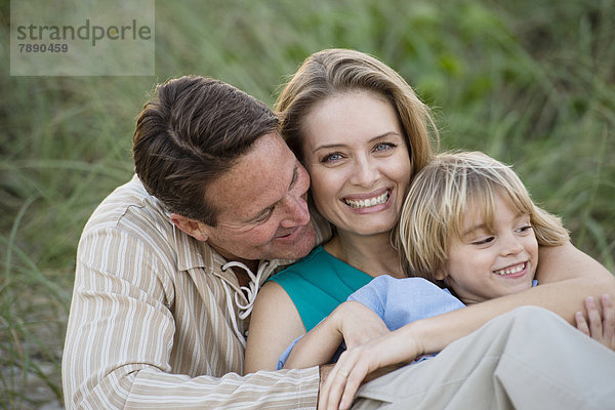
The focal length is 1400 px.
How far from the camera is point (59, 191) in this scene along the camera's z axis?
31.0 ft

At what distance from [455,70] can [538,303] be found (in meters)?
6.51

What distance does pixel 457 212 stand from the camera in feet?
15.6

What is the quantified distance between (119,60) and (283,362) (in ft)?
18.8

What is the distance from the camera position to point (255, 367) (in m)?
4.85

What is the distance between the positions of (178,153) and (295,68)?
5.31m

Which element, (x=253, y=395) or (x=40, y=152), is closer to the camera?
(x=253, y=395)

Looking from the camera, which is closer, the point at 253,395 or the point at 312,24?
the point at 253,395

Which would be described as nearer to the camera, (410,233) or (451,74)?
(410,233)

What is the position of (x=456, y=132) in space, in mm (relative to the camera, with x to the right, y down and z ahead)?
(1025, -497, 9609)

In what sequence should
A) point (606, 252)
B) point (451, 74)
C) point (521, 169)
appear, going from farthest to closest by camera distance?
1. point (451, 74)
2. point (521, 169)
3. point (606, 252)

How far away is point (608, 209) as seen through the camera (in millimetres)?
8086

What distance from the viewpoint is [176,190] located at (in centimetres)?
477

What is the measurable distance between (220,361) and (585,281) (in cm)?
142

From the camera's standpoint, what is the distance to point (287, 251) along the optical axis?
206 inches

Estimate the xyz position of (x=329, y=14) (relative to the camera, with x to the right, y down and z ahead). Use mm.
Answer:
(174, -1497, 11008)

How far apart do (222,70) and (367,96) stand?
4311mm

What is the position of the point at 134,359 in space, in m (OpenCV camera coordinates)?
(-0.52, 0.46, 4.18)

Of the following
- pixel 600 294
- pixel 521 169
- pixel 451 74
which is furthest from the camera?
pixel 451 74

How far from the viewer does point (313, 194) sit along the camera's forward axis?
17.7 feet

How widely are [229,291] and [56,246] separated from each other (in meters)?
2.70

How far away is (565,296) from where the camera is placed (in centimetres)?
432

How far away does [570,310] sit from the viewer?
168 inches
